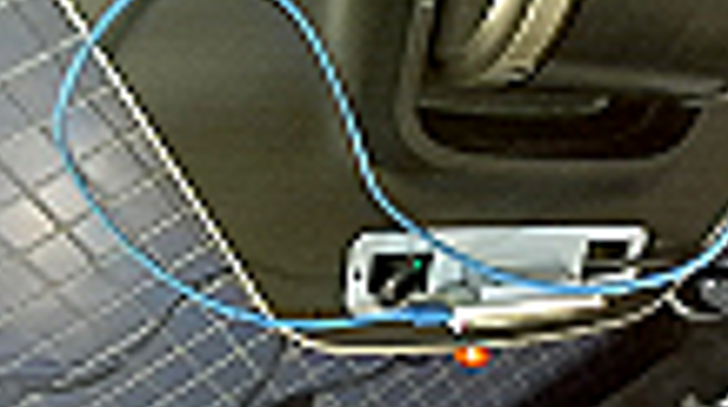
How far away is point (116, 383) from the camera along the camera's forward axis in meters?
0.716

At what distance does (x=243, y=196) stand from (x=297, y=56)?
7.4 cm

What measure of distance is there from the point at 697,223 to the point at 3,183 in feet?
1.972

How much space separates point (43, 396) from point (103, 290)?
0.149 metres

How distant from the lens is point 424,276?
0.357 meters

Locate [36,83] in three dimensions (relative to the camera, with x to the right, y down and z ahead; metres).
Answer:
(-0.293, -0.108, 0.546)

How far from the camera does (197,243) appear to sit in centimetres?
67.2

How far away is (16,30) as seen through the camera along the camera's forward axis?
521 mm

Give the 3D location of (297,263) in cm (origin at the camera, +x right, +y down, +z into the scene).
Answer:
(-3.6, 3.2, 32.6)

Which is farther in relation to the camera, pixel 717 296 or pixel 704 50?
pixel 717 296

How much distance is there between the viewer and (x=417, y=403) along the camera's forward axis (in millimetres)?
914

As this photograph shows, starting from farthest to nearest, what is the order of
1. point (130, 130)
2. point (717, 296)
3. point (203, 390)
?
point (717, 296) → point (203, 390) → point (130, 130)

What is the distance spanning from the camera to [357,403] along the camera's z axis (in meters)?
0.869

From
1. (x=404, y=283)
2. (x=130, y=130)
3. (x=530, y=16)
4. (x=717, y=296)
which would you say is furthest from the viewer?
(x=717, y=296)

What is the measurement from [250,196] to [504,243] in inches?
6.27

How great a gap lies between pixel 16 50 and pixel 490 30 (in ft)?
1.503

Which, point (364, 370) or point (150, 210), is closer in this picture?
point (150, 210)

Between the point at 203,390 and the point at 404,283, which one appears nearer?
the point at 404,283

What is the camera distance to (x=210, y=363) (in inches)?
29.48

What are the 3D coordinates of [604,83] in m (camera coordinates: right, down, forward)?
(0.113, -0.056, 0.276)

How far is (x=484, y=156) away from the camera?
318mm

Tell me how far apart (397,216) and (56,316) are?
503mm

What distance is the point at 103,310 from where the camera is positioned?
0.671m
